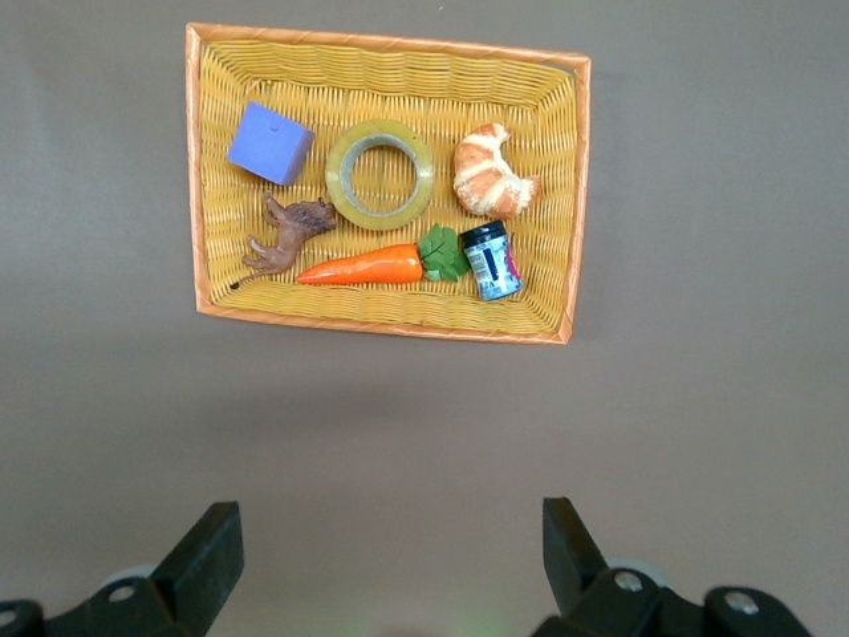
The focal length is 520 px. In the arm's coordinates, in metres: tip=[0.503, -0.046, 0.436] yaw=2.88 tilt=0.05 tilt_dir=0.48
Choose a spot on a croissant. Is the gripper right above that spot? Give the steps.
Croissant: pixel (487, 189)
Going straight down, the gripper lands at: (426, 324)
Gap right in the picture ≈ 0.064 m
Gap up in the picture ≈ 0.137 m
Picture right, in the arm's axes = (cos(yaw), sin(yaw)) = (cos(2.88), sin(2.88)) = (-0.966, 0.259)
Picture up, in the arm's axes = (-sin(yaw), cos(yaw)) = (-0.259, -0.966)
Move = gap right × picture right + gap up × picture up = 0.064 × (-0.966, 0.259) + 0.137 × (-0.259, -0.966) = (-0.097, -0.116) m
Target = tip + move = (0.503, -0.046) + (-0.097, -0.116) = (0.406, -0.162) m
Distance to move = √((-0.097)² + (-0.116)²) = 0.151 m
Lined up (within 0.02 m)? 0.151 ≥ 0.02, so no
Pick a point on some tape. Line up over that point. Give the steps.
Tape: pixel (373, 133)
Going straight down, the gripper lands at: (426, 324)
Gap right in the picture ≈ -0.053 m
Gap up in the picture ≈ 0.196 m
Picture right, in the arm's axes = (cos(yaw), sin(yaw)) = (cos(2.88), sin(2.88)) = (-0.966, 0.259)
Picture up, in the arm's axes = (-sin(yaw), cos(yaw)) = (-0.259, -0.966)
Move = gap right × picture right + gap up × picture up = -0.053 × (-0.966, 0.259) + 0.196 × (-0.259, -0.966) = (0.000, -0.203) m
Target = tip + move = (0.503, -0.046) + (0.000, -0.203) = (0.503, -0.249) m
Distance to move = √(0.000² + (-0.203)²) = 0.203 m
Lined up before the move (within 0.02 m)? 0.203 ≥ 0.02, so no
